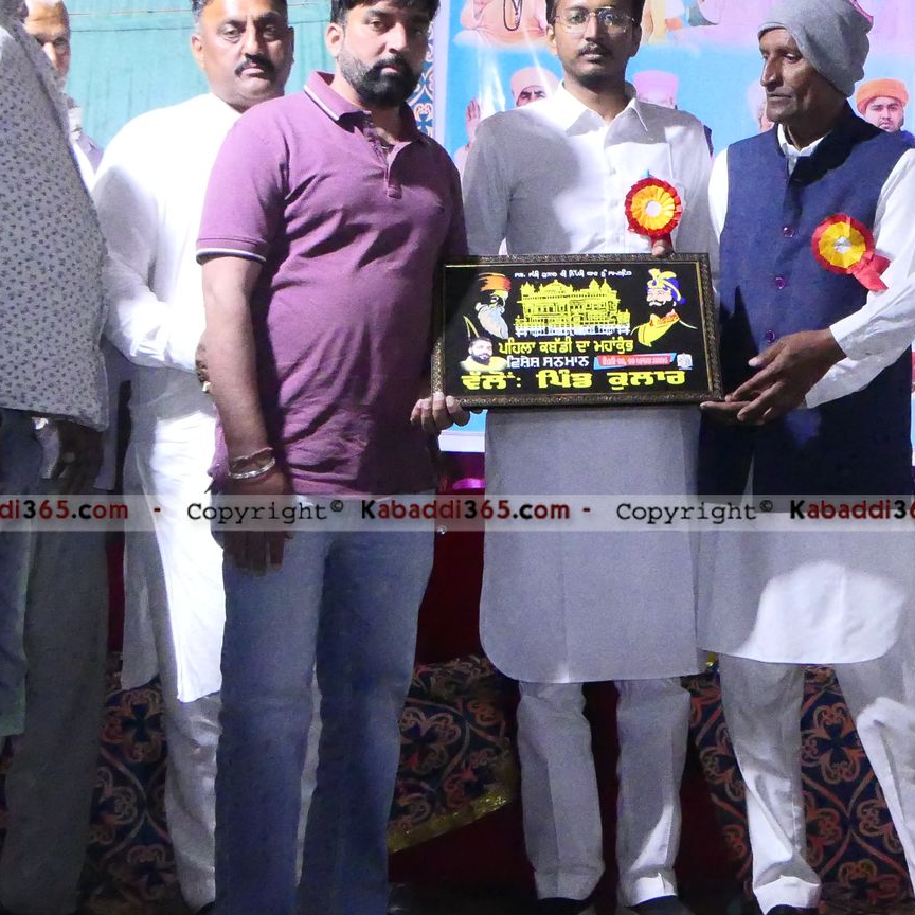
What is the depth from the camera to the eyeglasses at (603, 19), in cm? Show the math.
Opposite edges: (555, 20), (639, 21)
Physical size across the view ≈ 15.3 cm
Apparent size = sqrt((639 - 555)^2 + (21 - 20)^2) = 84 px
Focal length ≈ 2120 px
Distance from the camera = focal length * physical size / apparent size = 2120 * 15.3 / 84 = 386.1 cm
